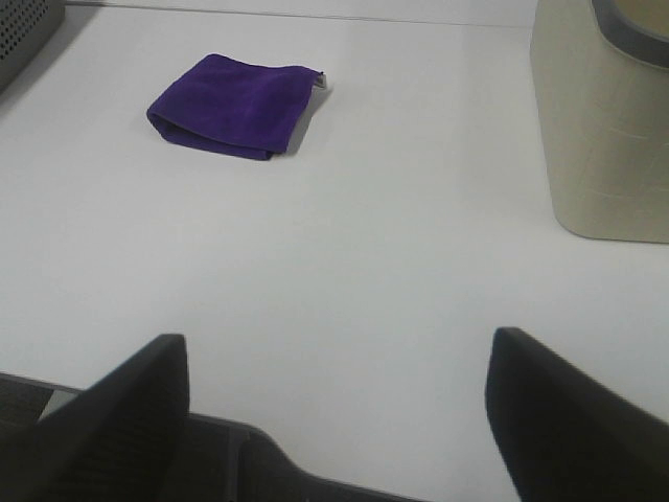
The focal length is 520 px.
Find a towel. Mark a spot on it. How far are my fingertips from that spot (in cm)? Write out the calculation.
Where the fingertips would meet: at (335, 369), depth ≈ 12.0 cm
Towel: at (232, 105), depth ≈ 61.9 cm
Ahead = object depth − fingertip depth = 61.9 − 12.0 = 49.9 cm
Right of the fingertips ≈ -12.1 cm
Down from the fingertips ≈ -18.2 cm
Distance = √(ahead² + right² + down²) = √(49.9² + (-12.1)² + (-18.2)²) = 54.5 cm
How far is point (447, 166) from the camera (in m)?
0.569
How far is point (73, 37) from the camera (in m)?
0.781
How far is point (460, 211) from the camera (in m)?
0.530
